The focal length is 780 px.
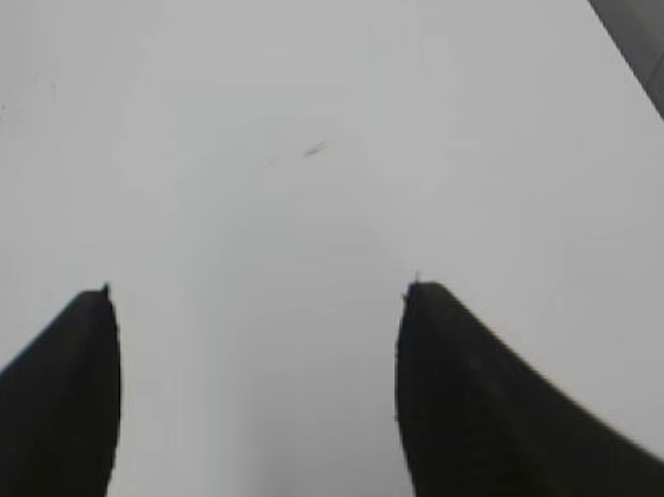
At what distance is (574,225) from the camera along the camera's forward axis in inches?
13.19

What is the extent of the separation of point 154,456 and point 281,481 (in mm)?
48

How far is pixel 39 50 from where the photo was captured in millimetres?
380

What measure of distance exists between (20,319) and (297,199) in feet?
0.412

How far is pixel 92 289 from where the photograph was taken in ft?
1.058

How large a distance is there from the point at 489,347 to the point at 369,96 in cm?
27.7

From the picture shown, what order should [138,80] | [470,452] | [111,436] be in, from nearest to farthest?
[470,452]
[111,436]
[138,80]

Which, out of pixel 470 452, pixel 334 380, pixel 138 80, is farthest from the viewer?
pixel 138 80

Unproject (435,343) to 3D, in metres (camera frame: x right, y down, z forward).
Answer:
(0.013, 0.012, 0.102)

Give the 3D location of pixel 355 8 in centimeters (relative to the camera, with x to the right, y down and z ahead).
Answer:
(1.2, -12.0, 39.0)

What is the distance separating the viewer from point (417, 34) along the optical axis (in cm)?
38.2

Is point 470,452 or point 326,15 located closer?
point 470,452

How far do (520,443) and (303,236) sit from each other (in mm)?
254

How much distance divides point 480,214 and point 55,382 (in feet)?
0.877

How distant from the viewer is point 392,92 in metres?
0.367

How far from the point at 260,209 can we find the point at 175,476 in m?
0.114

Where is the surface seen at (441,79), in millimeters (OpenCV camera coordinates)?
(51, -79, 369)

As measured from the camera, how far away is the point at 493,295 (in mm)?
320

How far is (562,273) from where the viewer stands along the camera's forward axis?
32.5 centimetres

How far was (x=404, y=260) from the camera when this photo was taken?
1.074 feet

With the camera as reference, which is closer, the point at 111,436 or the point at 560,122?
the point at 111,436

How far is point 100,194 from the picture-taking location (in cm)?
34.2

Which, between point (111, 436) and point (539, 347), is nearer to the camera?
point (111, 436)
